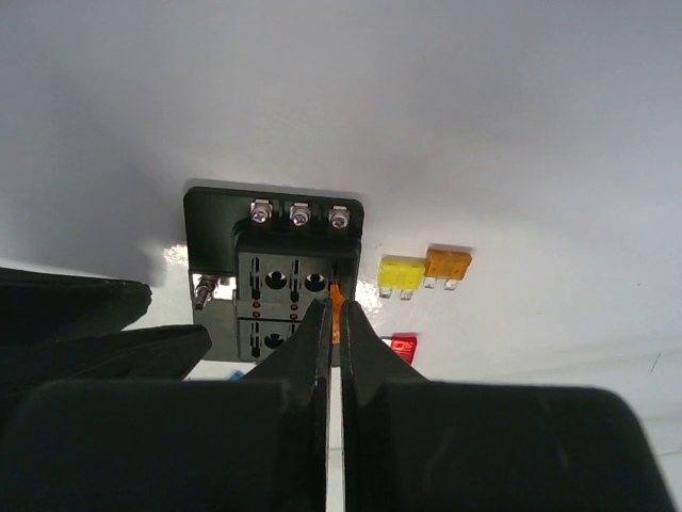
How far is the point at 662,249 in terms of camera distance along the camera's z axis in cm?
18.3

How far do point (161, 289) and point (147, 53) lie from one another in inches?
3.75

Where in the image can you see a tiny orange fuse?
[337, 302]

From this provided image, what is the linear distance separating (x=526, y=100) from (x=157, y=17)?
0.13 meters

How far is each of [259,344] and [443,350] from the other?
91 mm

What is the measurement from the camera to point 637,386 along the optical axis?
0.23 metres

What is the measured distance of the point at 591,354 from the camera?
212 mm

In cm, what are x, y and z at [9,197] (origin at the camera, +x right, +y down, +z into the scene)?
(-13.1, -2.4, 16.2)

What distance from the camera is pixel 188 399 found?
33 mm

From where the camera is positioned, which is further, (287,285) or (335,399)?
(287,285)

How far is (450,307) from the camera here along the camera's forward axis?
0.20 meters

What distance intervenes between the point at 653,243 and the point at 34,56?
9.84 inches

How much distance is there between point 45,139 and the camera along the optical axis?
0.497ft

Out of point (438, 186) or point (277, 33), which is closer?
point (277, 33)

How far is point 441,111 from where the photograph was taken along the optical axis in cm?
15.1

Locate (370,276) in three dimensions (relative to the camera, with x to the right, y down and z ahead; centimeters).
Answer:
(1.2, 0.8, 18.5)

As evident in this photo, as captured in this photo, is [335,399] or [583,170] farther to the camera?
[583,170]

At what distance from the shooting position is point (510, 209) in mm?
171
